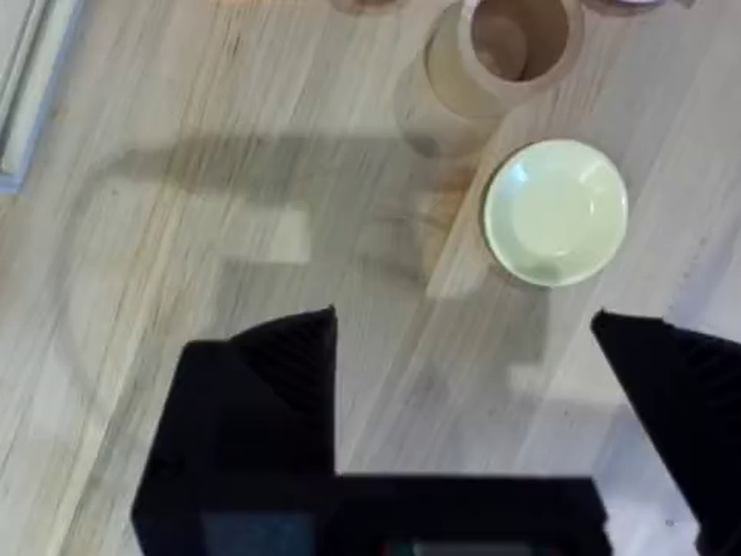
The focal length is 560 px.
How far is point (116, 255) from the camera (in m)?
0.307
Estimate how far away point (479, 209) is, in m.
0.315
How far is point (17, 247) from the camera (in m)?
0.304
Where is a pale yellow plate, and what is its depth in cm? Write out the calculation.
Pixel: (554, 215)
Edge pixels: (554, 141), (554, 286)
Size in the image = 286 - 141 = 145 px
True size: about 7.9 cm
Depth = focal length * true size / size in the image = 560 * 7.9 / 145 = 30.5 cm
